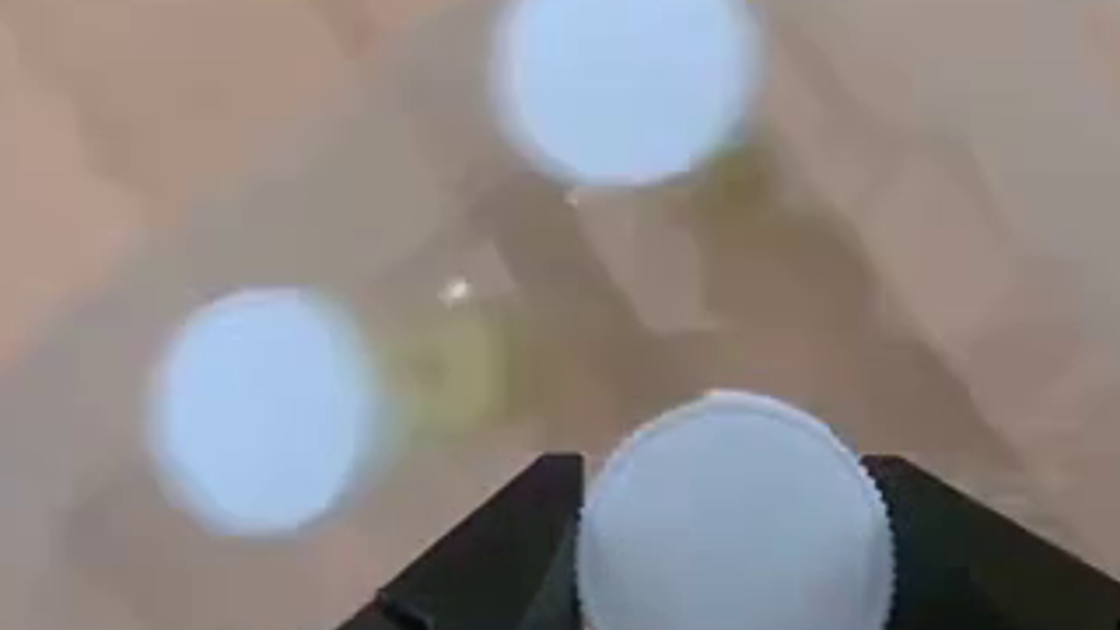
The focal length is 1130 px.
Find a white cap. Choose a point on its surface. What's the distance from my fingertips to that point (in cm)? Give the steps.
Where the fingertips would meet: pixel (739, 494), depth ≈ 10.9 cm
White cap: pixel (628, 54), depth ≈ 11.4 cm
Forward = object depth - fingertip depth = 11.4 - 10.9 = 0.5 cm
Right of the fingertips ≈ -1.1 cm
Down from the fingertips ≈ -4.3 cm
Total distance = sqrt(forward^2 + right^2 + down^2) = sqrt(0.5^2 + (-1.1)^2 + (-4.3)^2) = 4.5 cm
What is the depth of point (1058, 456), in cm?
17.4
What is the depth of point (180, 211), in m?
0.20
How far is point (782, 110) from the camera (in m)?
0.18
